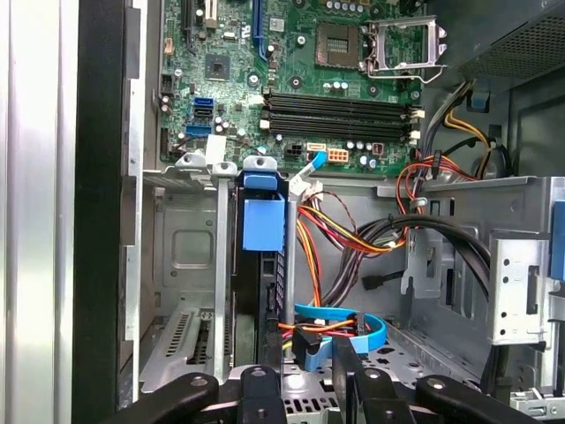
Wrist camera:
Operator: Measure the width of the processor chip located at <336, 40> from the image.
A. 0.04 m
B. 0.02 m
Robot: A. 0.04 m
